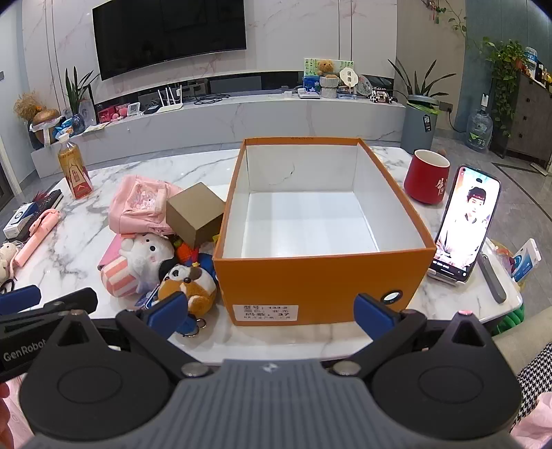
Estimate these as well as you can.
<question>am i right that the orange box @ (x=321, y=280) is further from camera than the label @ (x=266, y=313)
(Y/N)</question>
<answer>N.</answer>
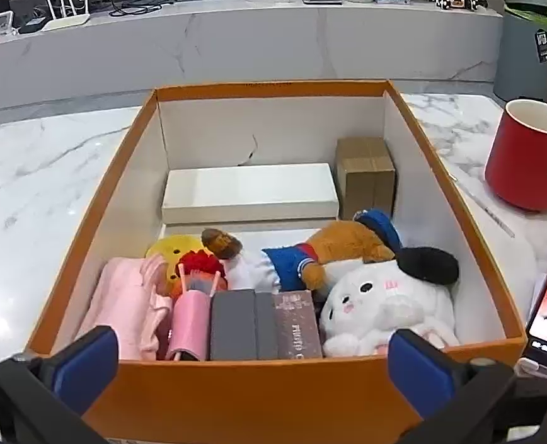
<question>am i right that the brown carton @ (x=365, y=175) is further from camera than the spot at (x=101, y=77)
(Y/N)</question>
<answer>N.</answer>
